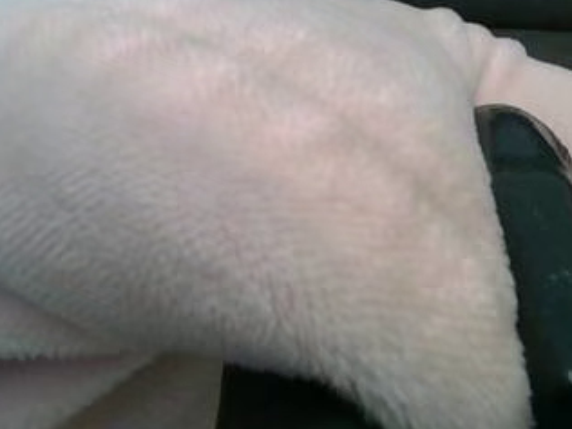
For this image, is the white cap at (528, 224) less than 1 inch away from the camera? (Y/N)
not found
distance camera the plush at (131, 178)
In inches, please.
2.2
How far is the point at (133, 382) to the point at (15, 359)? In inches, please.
0.5
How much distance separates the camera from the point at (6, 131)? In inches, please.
2.4
